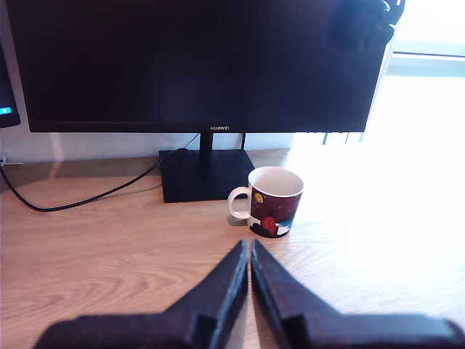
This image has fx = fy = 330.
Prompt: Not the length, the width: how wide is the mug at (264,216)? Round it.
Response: 9 cm

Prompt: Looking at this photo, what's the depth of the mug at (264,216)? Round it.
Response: 46 cm

